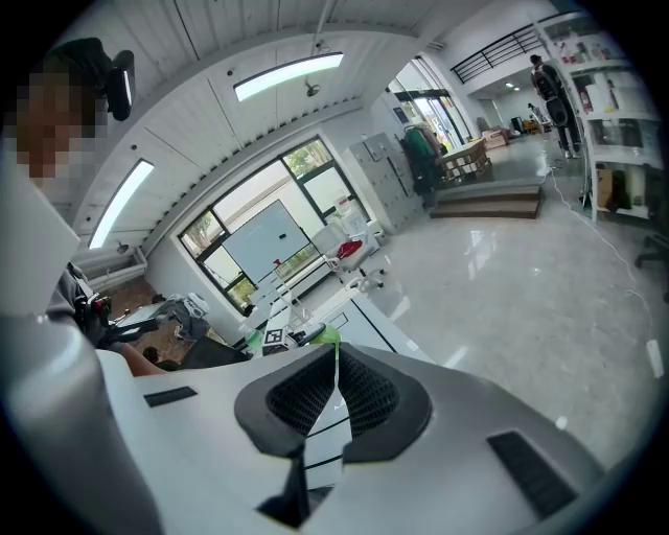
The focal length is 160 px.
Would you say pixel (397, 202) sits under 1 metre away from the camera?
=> No.
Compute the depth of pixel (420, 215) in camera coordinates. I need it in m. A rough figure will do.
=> 2.91
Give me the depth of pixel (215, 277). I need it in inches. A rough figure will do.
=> 110
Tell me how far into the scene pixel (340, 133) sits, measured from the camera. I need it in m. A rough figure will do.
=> 2.60
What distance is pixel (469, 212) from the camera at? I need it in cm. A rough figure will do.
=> 184
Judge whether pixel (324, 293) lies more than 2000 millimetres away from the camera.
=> Yes.
